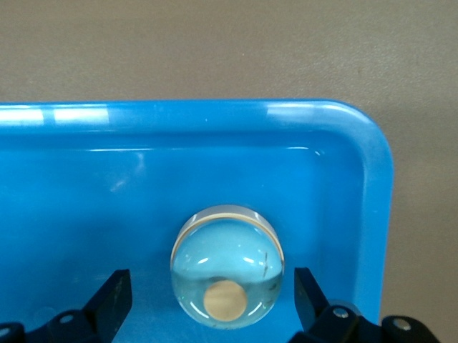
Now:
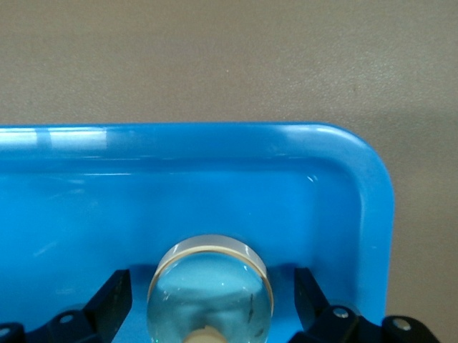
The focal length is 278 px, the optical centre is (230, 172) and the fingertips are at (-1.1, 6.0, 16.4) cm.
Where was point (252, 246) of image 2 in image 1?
[262, 214]
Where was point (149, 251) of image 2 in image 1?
[163, 226]
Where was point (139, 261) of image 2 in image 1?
[154, 238]
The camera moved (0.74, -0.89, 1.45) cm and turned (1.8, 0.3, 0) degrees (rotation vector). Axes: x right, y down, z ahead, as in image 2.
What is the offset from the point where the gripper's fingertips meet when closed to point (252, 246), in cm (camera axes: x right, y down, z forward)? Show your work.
Same point in image 1: (262, 214)
Lens distortion: small
Corrected for the turn = (262, 214) rotated by (-1.8, -0.3, 0) degrees = (261, 223)
Disparity in y = 223 − 246 = -23 px
Pixels from centre = 223 − 172 = 51 px
Depth = (focal length × move down − pixels from centre × move ahead) ÷ disparity = (278 × (-0.89) − 51 × 1.45) ÷ (-23) = (-247.42 − 73.95) ÷ (-23) = -321.37 ÷ (-23) = 14.0 cm
Right of the camera = (x − centre x) × depth ÷ focal length = (252 − 230) × 14.0 ÷ 278 = 1.1 cm
Down from the camera = (y − centre y) × depth ÷ focal length = (246 − 172) × 14.0 ÷ 278 = 3.7 cm
Offset = (right, down, depth) − fingertips = (1.1, 3.7, 14.0) − (-1.1, 6.0, 16.4) = (2.2, -2.3, -2.4) cm
Between the fingers? no
